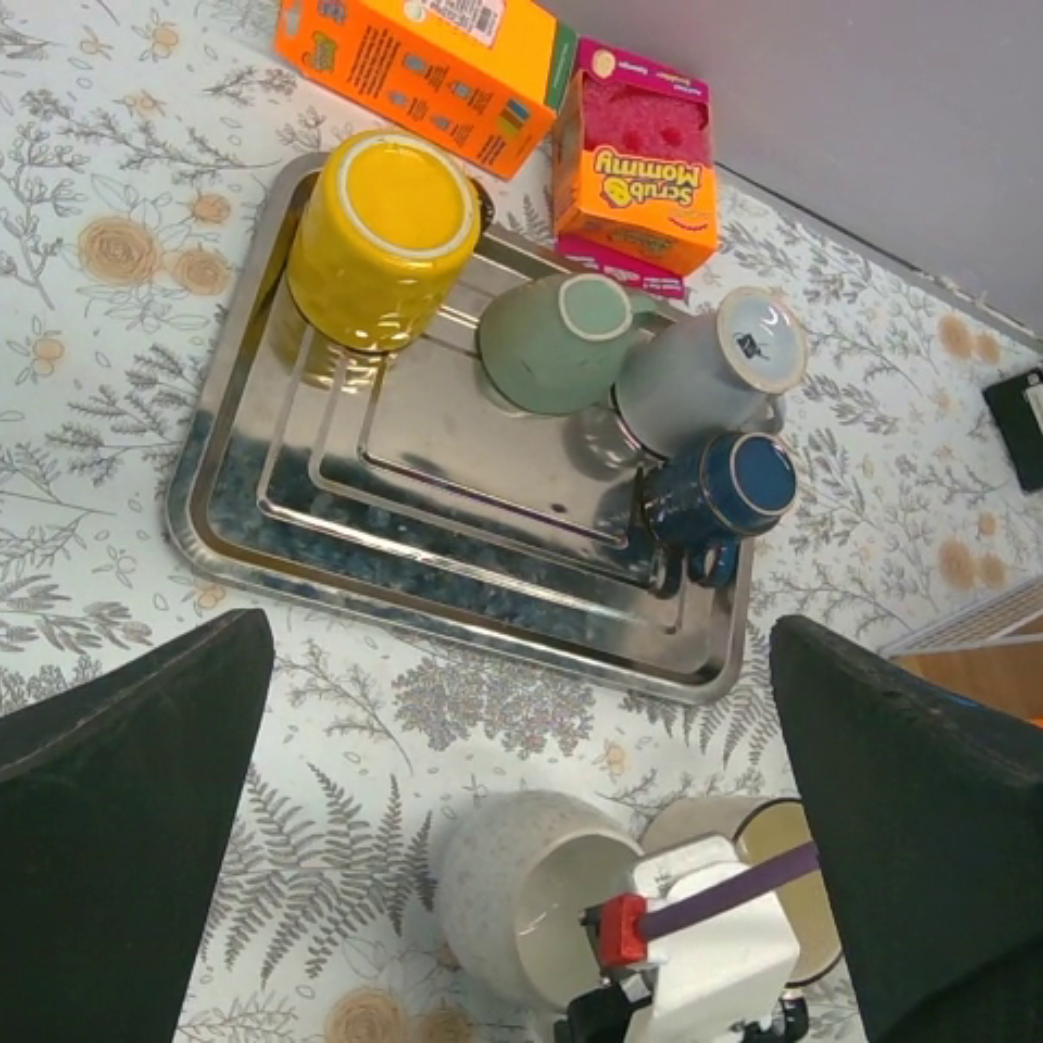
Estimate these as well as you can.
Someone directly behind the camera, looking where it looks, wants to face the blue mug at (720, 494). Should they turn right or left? right
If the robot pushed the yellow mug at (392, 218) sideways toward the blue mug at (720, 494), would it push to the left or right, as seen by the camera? right
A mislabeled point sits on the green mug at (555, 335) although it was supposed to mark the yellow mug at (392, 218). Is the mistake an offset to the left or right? right
